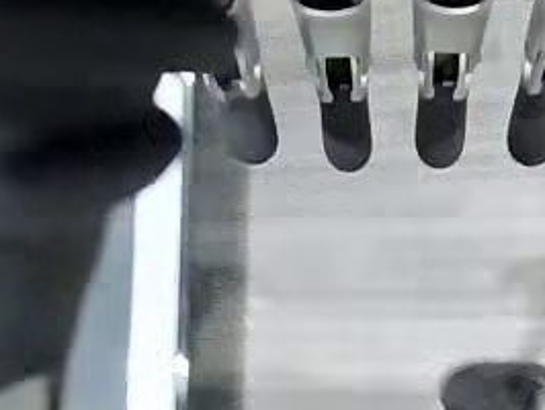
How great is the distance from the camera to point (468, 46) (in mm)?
154

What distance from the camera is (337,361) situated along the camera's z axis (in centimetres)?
63.5

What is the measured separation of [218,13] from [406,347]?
57.9 centimetres

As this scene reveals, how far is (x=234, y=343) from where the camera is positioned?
68.2 centimetres

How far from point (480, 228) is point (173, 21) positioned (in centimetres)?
57.9

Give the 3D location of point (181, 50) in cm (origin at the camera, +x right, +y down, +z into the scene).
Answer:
(-0.8, -1.5, 6.8)

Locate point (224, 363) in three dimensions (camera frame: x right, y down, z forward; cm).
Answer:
(-5.0, 16.7, 68.3)

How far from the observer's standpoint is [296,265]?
67.1 centimetres

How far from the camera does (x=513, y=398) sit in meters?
0.516

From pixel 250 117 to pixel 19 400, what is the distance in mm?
98

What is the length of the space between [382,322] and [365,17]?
51.2 centimetres

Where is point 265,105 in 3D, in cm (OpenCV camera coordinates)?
(-0.1, -2.5, 17.6)

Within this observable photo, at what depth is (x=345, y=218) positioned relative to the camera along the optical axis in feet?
2.162

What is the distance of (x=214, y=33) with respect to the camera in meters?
0.069

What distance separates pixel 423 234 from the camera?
0.625 m

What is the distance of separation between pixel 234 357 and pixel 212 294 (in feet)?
0.237

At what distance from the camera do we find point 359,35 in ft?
0.488
